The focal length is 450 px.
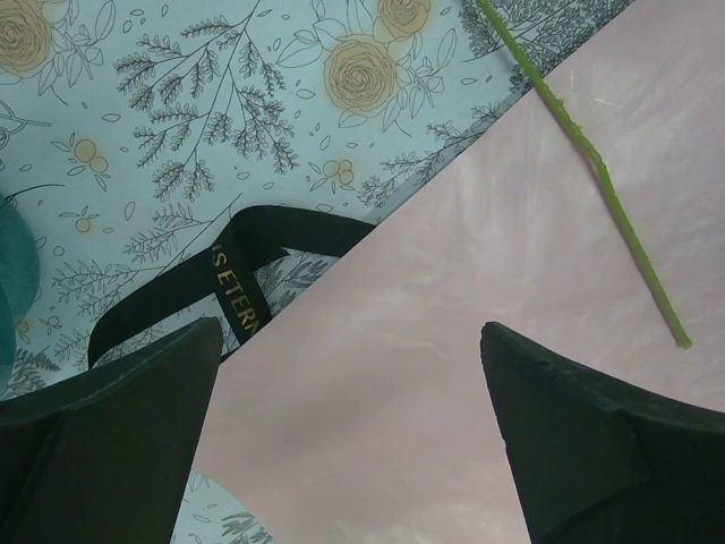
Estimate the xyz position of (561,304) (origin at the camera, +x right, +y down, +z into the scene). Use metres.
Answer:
(0.129, 0.017, 0.275)

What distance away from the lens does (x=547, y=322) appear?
0.910 ft

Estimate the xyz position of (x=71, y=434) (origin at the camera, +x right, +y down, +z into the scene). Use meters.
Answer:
(-0.046, 0.026, 0.072)

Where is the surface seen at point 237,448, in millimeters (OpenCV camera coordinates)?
(-77, 113, 292)

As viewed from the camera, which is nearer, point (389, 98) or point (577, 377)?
point (577, 377)

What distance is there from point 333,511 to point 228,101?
27.8 centimetres

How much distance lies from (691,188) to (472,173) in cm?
13.4

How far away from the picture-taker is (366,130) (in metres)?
0.247

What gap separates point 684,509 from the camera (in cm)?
6.1

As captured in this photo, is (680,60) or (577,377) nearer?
(577,377)

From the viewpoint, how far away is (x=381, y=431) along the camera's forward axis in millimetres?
294

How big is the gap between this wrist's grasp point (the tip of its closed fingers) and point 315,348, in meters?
0.123

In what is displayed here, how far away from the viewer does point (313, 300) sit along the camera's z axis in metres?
0.255

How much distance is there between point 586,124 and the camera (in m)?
0.244

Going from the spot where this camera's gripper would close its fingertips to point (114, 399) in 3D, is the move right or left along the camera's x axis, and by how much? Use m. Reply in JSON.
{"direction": "left", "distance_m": 0.044}

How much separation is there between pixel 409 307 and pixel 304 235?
7.6 cm

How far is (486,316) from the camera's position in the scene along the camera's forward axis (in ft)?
0.891

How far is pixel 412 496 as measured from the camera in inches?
12.32

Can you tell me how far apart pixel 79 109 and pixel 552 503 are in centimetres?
27.8

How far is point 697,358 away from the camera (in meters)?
0.291

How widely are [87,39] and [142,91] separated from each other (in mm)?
36

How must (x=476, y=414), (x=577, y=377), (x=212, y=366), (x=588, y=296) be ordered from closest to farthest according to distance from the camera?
(x=577, y=377) < (x=212, y=366) < (x=588, y=296) < (x=476, y=414)

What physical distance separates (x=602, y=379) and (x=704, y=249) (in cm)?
24.2

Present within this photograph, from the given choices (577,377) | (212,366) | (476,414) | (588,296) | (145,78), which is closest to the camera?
(577,377)

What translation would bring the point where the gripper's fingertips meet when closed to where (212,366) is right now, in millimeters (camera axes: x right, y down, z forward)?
(-44, 11, -7)

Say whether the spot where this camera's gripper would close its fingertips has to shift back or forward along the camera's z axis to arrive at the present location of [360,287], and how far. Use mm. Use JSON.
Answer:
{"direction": "forward", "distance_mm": 108}

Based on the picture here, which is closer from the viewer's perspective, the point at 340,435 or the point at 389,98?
the point at 389,98
